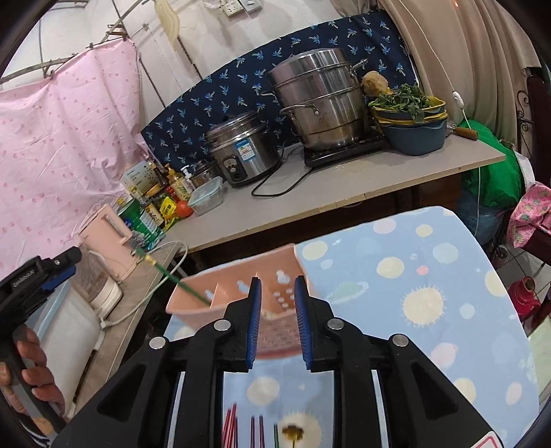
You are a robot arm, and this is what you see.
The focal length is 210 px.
Which is more close to camera, the point at <370, 94> or the point at <372, 175>? the point at <372, 175>
The point at <190, 171> and the point at <372, 175>: distance? 94.2 cm
I need to know which of the point at <315, 208> and the point at <147, 100> is farther from the camera. the point at <147, 100>
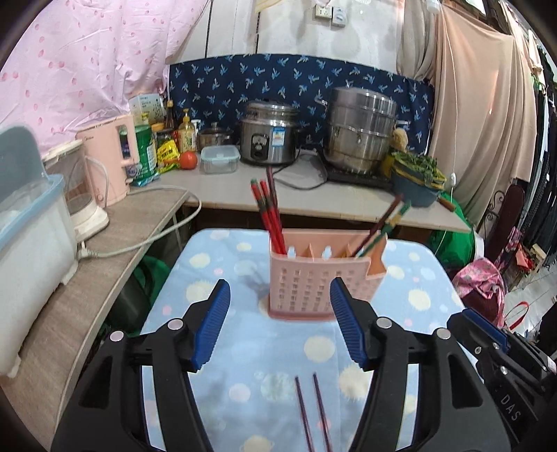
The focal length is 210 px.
Which is more close to camera, the point at <421, 313> or the point at <230, 178>? the point at <421, 313>
The point at <236, 332> and the point at <376, 283>: distance? 24.2 cm
I need to know which of the point at <313, 281> and the point at <235, 46> is farther from the camera. the point at <235, 46>
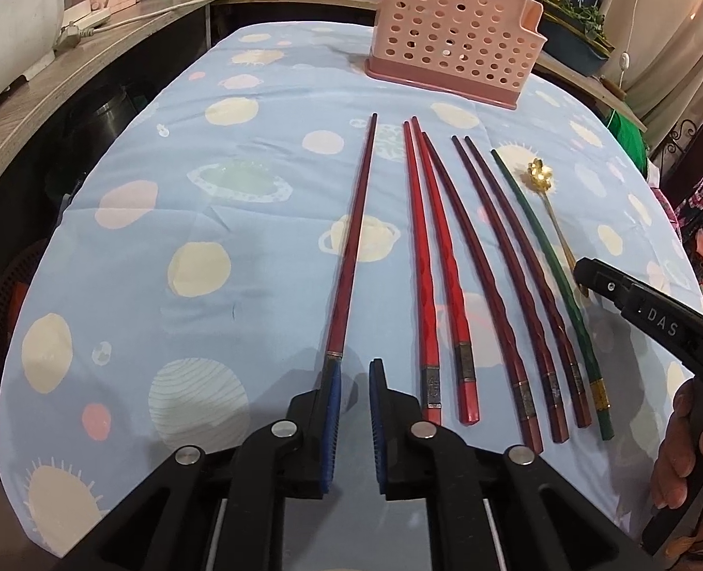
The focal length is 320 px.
Which is more close to camera, the point at <221, 449> or the point at <552, 131>? the point at <221, 449>
The point at <458, 125> and the point at <552, 131>: distance? 15.8 cm
I need to know which of the point at <539, 106> and the point at <454, 288> is farther from the camera. the point at <539, 106>
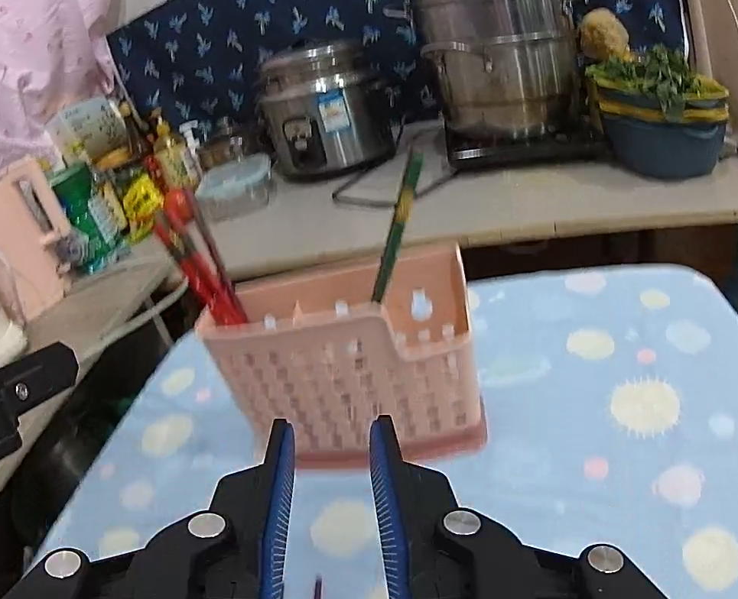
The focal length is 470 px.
Which is more close to camera, the point at <674, 95> or the point at <243, 349>? the point at <243, 349>
The point at <243, 349> and the point at <203, 76>: distance? 106.5 cm
I need to know which of the point at <106, 327> and the point at <520, 114> is farther from the camera. the point at <520, 114>
